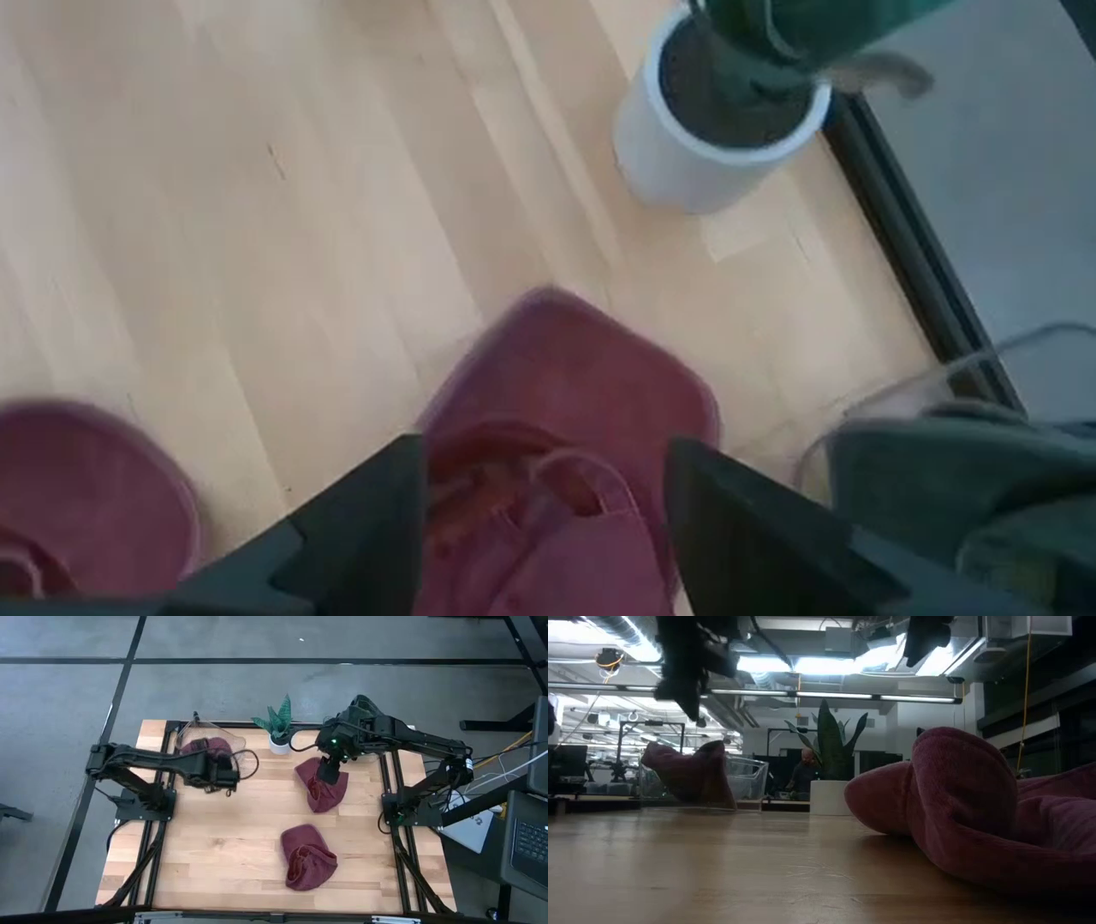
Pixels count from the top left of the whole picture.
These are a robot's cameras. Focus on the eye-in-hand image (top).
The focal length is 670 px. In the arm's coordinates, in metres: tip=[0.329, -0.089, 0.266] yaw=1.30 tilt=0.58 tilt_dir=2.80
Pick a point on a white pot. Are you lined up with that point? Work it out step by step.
White pot: at (714, 92)
Going straight down, the gripper lands at: (487, 501)
Gap right in the picture ≈ 0.109 m
Gap up in the picture ≈ 0.198 m
Picture right, in the arm's axes = (cos(yaw), sin(yaw)) = (cos(1.30), sin(1.30)) = (0.267, 0.964)
Picture up, in the arm's axes = (-sin(yaw), cos(yaw)) = (-0.964, 0.267)
Move = gap right × picture right + gap up × picture up = 0.109 × (0.267, 0.964) + 0.198 × (-0.964, 0.267) = (-0.162, 0.158) m
Goal = tip + move = (0.329, -0.089) + (-0.162, 0.158) = (0.167, 0.069) m
Distance to move = √((-0.162)² + 0.158²) = 0.226 m
Lined up (within 0.02 m)? 0.226 ≥ 0.02, so no
